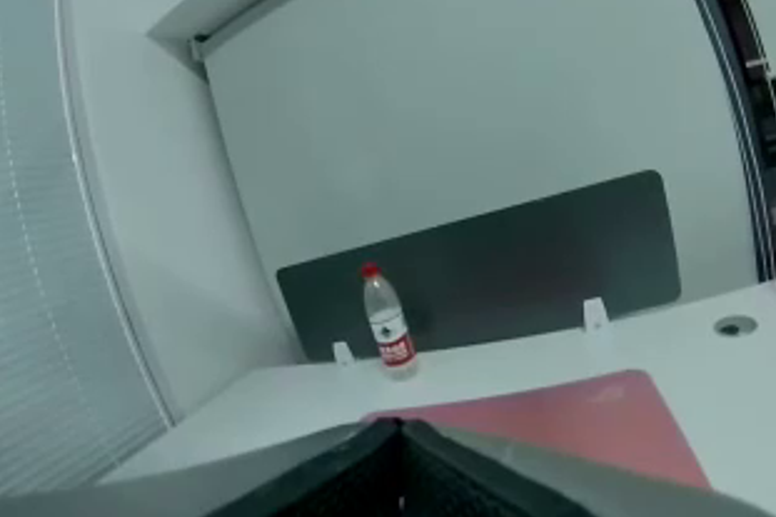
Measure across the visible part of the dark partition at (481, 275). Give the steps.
Real span ≈ 24.7 cm
Edges: (466, 217), (498, 338)
Apparent span = √((498 - 466)² + (338 - 217)²) = 125 px
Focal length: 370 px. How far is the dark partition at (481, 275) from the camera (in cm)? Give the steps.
Depth = focal length · real span / apparent span = 370 · 24.7 / 125 = 73.1 cm
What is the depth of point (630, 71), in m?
0.698
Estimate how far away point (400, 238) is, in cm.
73.8
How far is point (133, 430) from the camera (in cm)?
70.0
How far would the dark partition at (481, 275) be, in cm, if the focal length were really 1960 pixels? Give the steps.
Depth = focal length · real span / apparent span = 1960 · 24.7 / 125 = 387.3 cm
